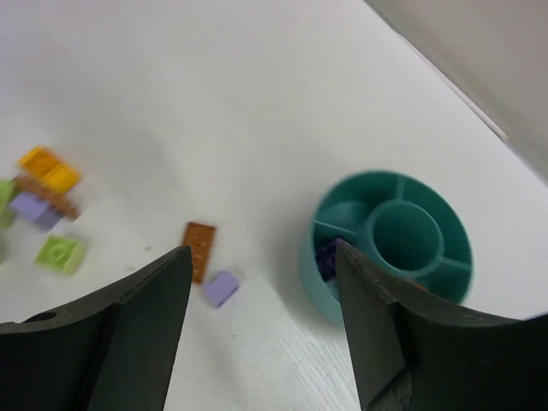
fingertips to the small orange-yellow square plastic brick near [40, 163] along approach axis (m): 0.196
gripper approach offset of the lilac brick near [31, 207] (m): 0.137
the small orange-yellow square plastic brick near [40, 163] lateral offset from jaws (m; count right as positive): -0.254
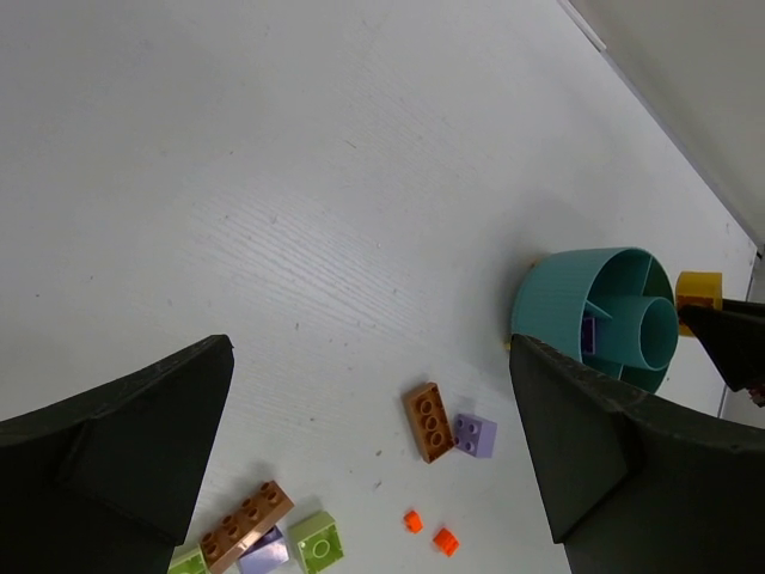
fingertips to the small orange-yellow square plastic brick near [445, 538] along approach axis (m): 0.011
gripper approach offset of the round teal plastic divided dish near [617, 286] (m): 0.195
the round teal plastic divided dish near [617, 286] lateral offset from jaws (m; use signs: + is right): +0.221
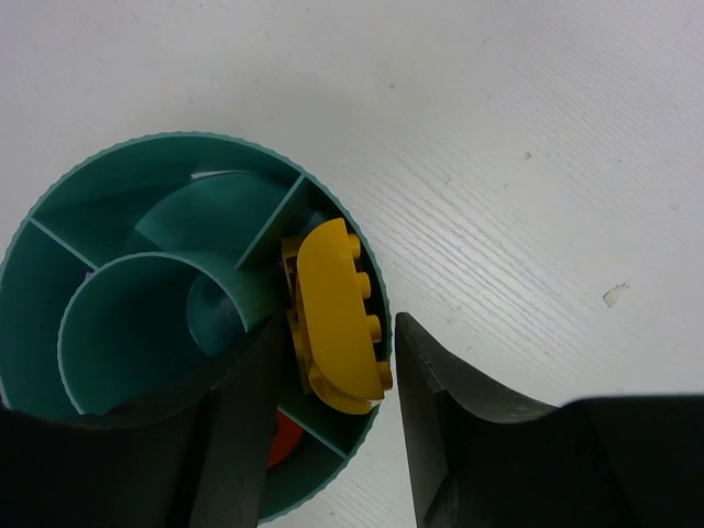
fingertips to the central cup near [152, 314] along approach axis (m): 0.024
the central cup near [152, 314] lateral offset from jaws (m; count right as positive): -0.082
